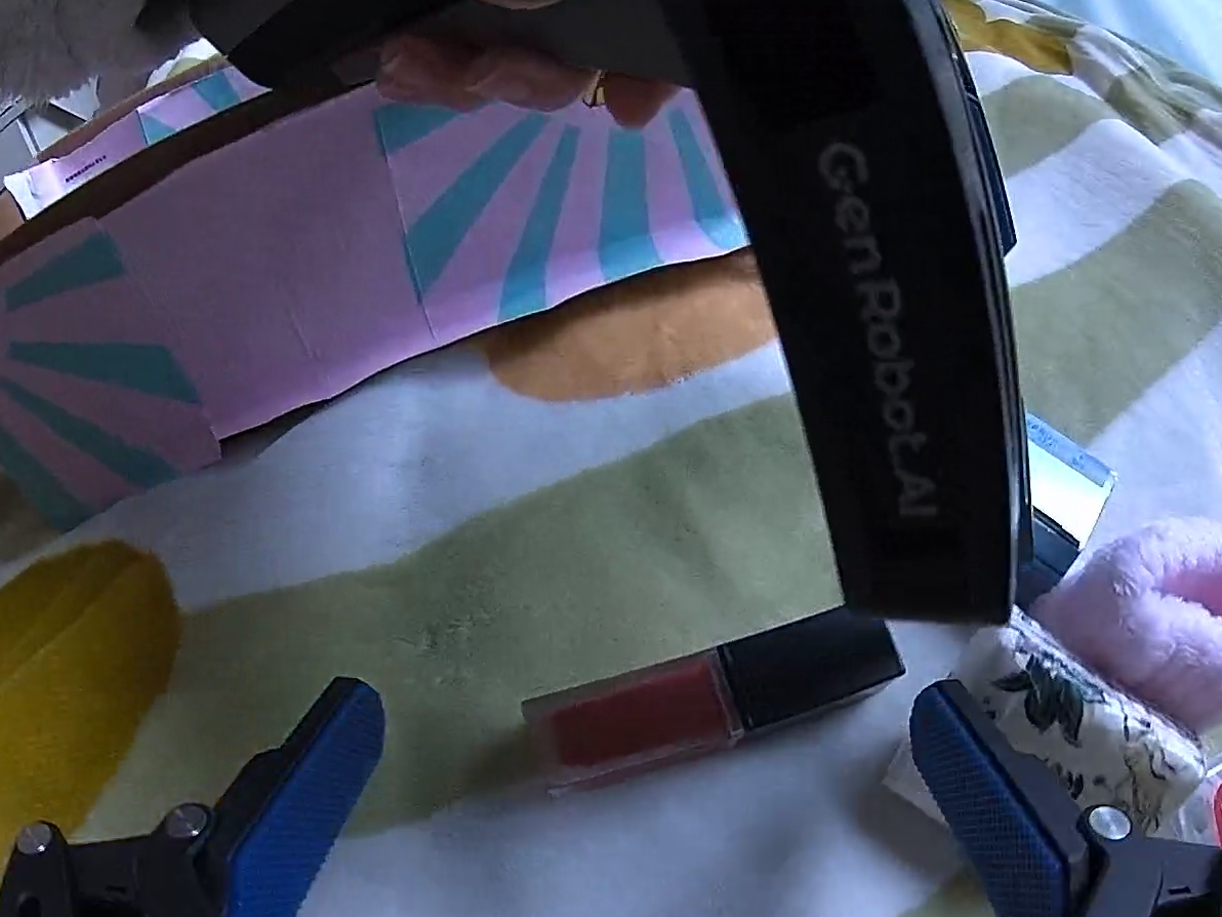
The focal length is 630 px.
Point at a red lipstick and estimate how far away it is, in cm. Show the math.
Location: (621, 726)
Edge pixels: (701, 652), (729, 746)
Size in the image = sqrt((729 - 701)^2 + (746 - 652)^2) = 98 px
True size ≈ 2.1 cm
Depth = focal length * true size / size in the image = 630 * 2.1 / 98 = 13.5 cm
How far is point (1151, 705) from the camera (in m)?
0.094
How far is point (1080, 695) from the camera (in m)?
0.097
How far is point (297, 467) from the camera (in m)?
0.170
